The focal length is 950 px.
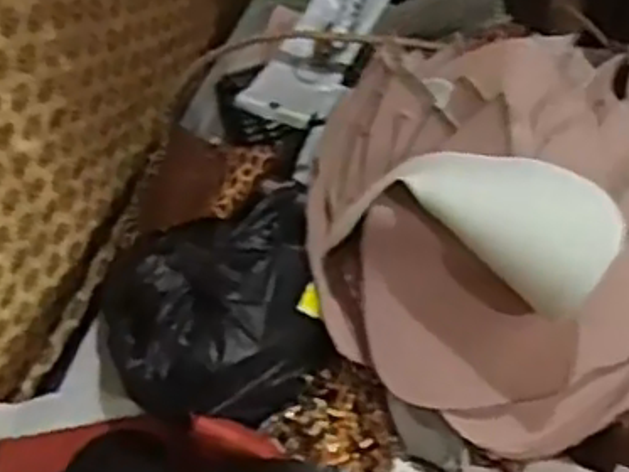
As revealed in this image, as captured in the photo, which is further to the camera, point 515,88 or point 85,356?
point 85,356

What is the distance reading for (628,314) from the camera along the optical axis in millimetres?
476

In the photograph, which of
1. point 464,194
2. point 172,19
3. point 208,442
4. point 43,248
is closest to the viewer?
point 464,194

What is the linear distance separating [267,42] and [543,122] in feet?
0.811

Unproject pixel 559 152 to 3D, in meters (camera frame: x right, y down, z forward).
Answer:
(0.129, -0.044, 0.495)

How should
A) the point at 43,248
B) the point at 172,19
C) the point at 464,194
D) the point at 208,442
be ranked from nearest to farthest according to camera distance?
the point at 464,194 < the point at 208,442 < the point at 43,248 < the point at 172,19

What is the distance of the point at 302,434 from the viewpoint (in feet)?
1.708

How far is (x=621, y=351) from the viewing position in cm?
47.2

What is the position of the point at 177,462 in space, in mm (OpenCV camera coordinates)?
(-74, 123, 515)

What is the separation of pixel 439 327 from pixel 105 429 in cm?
21.1

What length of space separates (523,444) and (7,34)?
325 mm

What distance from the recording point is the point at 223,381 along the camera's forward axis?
0.499 meters

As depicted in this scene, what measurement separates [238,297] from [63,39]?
0.555 ft

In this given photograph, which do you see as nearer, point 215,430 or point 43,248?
point 215,430

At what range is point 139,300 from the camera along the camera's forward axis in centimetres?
53.2

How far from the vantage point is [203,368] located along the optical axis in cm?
49.5

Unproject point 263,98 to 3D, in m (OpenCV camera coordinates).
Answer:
(-0.032, -0.089, 0.615)

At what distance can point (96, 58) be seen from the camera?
562mm

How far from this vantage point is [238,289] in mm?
508

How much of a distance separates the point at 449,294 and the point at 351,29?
264 millimetres

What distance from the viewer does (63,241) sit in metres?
0.590

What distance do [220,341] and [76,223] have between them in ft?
0.513

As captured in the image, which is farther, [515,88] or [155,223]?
[155,223]
